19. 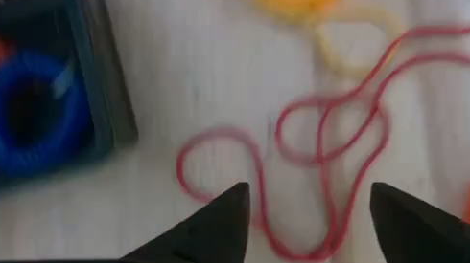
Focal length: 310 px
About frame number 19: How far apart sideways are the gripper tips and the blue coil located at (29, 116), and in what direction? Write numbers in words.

left by twelve centimetres

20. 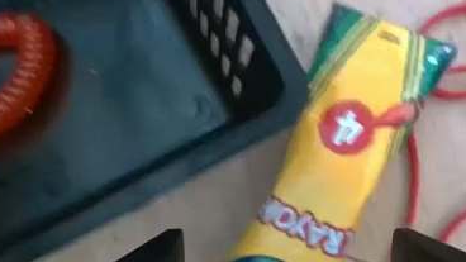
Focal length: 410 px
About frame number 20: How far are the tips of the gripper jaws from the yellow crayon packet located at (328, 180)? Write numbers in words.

two centimetres

